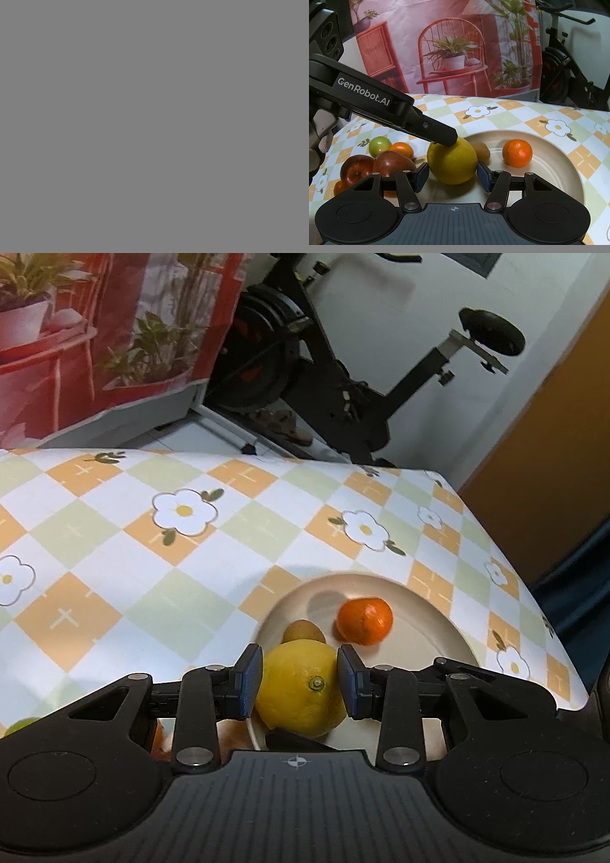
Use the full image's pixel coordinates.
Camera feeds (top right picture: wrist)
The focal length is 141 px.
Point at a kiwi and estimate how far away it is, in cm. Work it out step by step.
Position in the image: (481, 152)
Opposite edges: (477, 142), (486, 162)
Span in the image = √((486 − 477)² + (162 − 142)²) = 22 px
True span ≈ 3.0 cm
Depth = focal length × true span ÷ span in the image = 141 × 3.0 ÷ 22 = 19.2 cm
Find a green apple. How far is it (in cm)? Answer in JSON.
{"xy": [379, 146], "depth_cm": 21.3}
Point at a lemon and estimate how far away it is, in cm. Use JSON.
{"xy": [453, 163], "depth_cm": 12.3}
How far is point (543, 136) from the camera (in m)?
0.206
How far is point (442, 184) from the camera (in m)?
0.170
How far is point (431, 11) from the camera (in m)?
0.566
